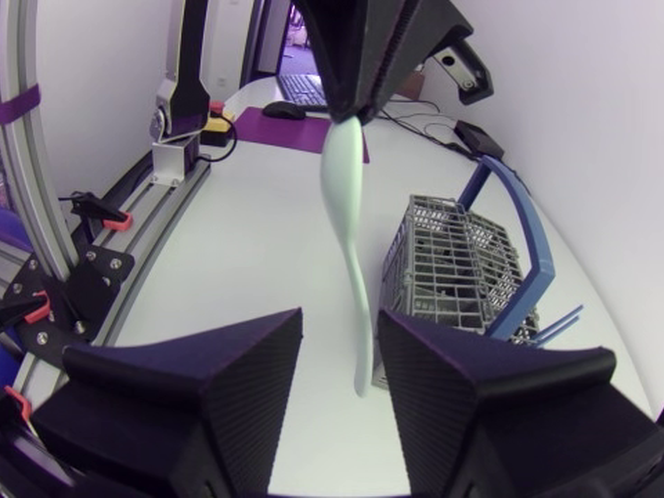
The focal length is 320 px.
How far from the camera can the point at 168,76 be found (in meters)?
0.347

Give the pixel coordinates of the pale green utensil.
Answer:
(345, 187)

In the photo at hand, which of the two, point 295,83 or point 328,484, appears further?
point 295,83

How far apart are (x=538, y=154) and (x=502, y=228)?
0.686m

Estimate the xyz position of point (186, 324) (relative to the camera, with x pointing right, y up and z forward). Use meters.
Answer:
(-0.163, -0.086, 0.319)

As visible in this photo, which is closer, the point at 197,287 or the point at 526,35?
the point at 197,287

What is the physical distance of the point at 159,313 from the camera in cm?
31.8

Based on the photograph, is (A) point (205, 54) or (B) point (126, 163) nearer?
(B) point (126, 163)

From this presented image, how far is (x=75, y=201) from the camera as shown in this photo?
0.299m

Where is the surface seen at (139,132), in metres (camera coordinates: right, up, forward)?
(-1.291, 0.754, 1.700)

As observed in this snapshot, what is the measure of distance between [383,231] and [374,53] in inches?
18.01

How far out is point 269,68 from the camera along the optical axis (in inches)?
162.03

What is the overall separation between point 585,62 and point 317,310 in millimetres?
998

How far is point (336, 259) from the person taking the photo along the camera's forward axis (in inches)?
17.83

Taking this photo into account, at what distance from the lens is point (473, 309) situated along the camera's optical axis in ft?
0.889

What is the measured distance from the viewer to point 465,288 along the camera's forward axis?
283mm

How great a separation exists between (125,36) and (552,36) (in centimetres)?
206.7

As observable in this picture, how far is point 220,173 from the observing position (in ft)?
1.816
